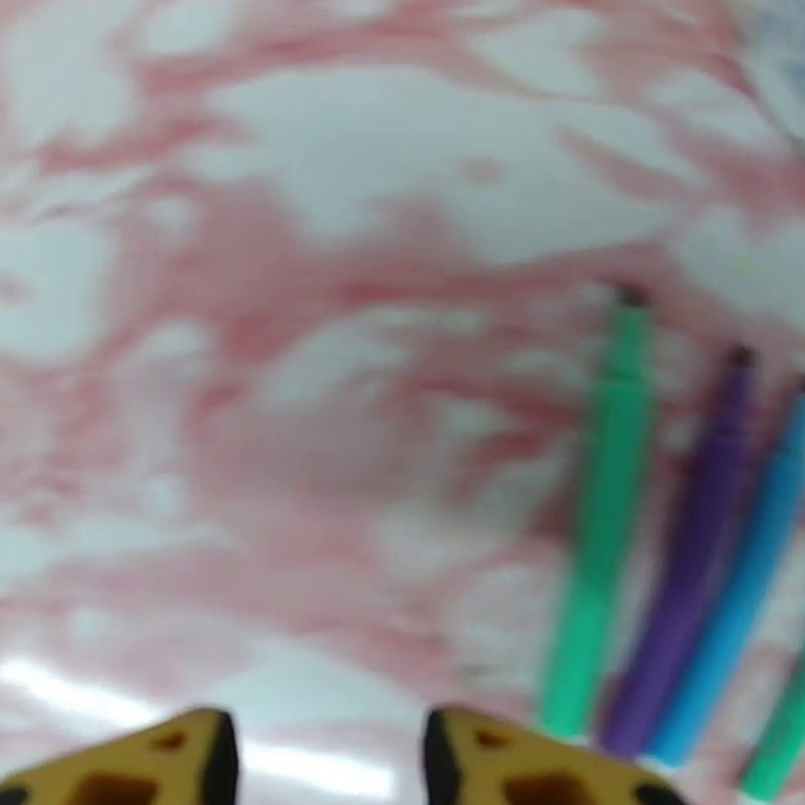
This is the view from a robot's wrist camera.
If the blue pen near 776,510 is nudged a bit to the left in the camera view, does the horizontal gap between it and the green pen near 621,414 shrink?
yes
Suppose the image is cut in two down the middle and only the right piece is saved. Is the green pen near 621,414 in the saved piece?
yes
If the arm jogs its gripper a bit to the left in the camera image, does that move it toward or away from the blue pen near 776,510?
away from
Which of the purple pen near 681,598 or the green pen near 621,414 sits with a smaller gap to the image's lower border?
the purple pen
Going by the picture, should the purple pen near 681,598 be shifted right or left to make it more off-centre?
right
